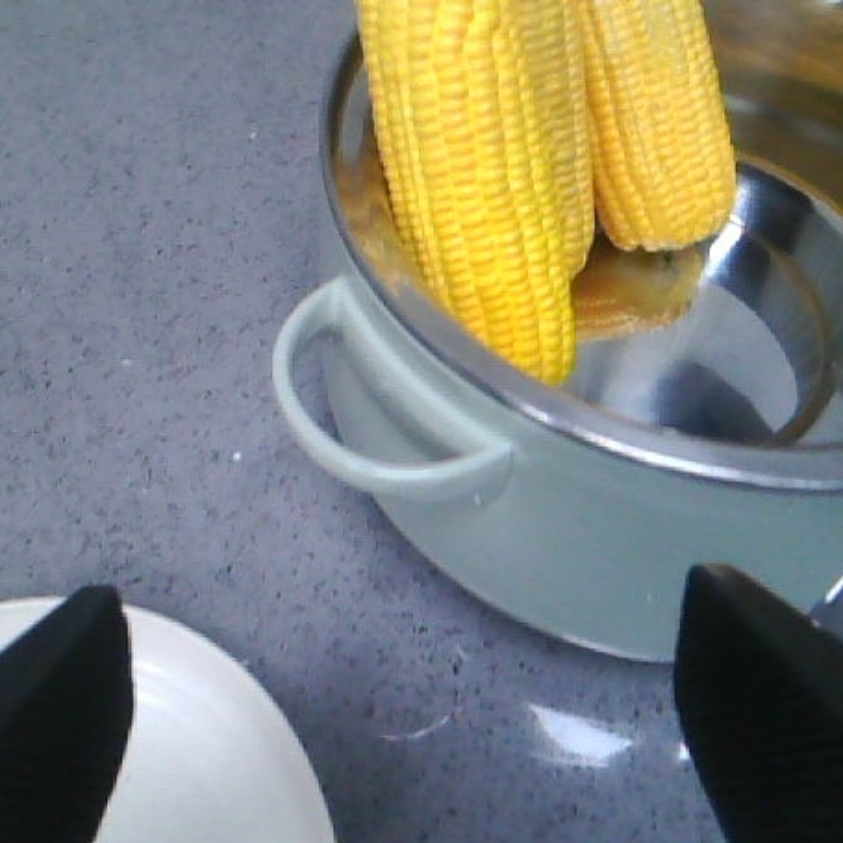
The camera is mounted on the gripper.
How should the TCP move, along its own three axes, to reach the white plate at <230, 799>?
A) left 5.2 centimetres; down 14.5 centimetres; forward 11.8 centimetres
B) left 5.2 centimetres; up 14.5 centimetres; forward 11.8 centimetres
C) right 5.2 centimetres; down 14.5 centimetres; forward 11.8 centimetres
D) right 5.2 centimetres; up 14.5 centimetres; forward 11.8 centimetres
A
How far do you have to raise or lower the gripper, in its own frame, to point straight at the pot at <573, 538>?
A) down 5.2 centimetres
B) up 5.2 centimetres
A
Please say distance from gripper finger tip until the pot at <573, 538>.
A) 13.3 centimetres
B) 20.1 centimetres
A
